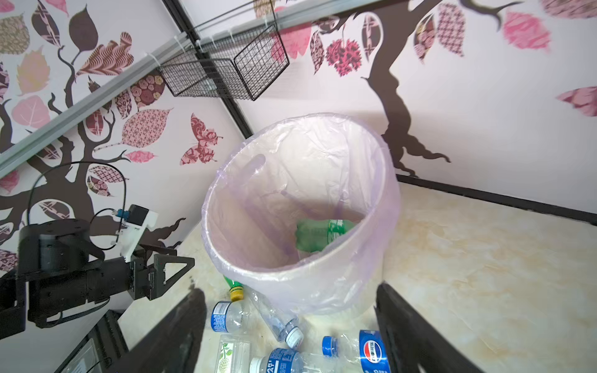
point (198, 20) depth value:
61.2cm.
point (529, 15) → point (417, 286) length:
43.6cm.
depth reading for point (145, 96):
62.1cm.
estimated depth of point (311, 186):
47.9cm.
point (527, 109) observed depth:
36.5cm.
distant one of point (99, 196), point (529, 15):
Point (99, 196).
